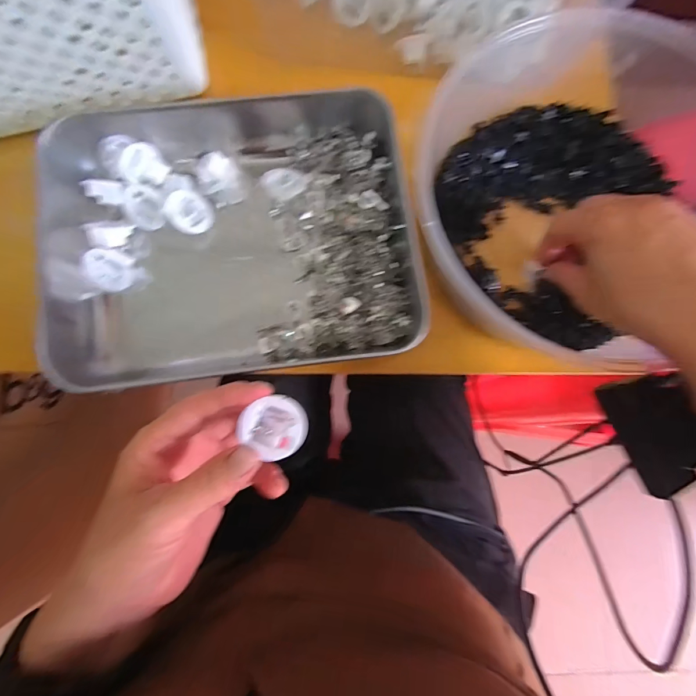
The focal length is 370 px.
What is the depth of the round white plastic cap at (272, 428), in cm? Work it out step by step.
Edges: (235, 427), (308, 427)
True size ≈ 3.9 cm
Size in pixels = 308 − 235 = 73 px
Distance from the camera = focal length × true size / size in pixels = 370 × 3.9 / 73 = 19.8 cm
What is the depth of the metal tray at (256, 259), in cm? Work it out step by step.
Edges: (37, 239), (417, 239)
True size ≈ 28.7 cm
Size in pixels = 417 − 37 = 380 px
Distance from the camera = focal length × true size / size in pixels = 370 × 28.7 / 380 = 27.9 cm
